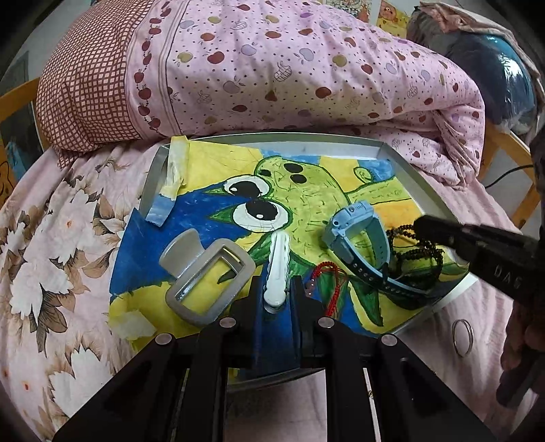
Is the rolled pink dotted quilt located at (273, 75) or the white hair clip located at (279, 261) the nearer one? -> the white hair clip
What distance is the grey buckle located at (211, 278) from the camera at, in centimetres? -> roughly 15.7 centimetres
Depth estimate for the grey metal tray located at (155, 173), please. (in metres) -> roughly 0.191 metres
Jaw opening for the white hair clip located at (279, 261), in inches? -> roughly 0.5 inches
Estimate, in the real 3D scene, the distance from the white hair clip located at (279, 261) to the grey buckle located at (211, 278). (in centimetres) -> roughly 6.2 centimetres
